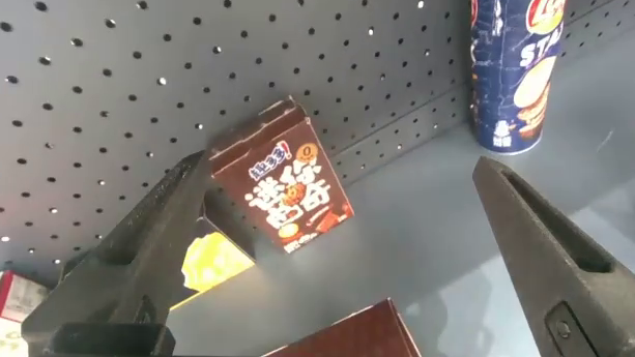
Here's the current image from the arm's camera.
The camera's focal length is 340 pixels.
distance camera the surface at x=182, y=348
[centimeters]
Approximately 34.9 cm
distance camera the surface at x=599, y=108
[centimeters]
Approximately 36.7 cm
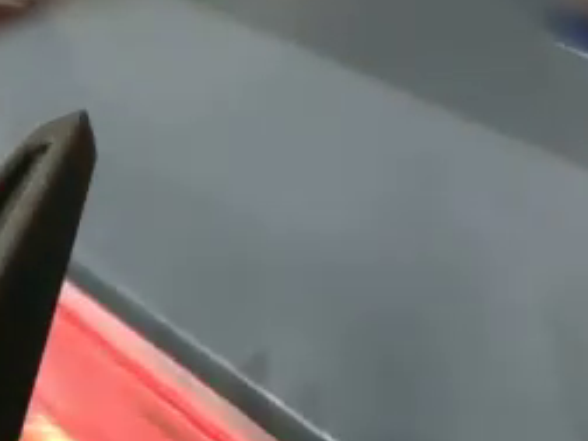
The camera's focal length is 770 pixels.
distance camera the surface at x=267, y=71
[centimeters]
Approximately 30.7 cm
distance camera the surface at x=316, y=271
[centimeters]
Approximately 23.3 cm
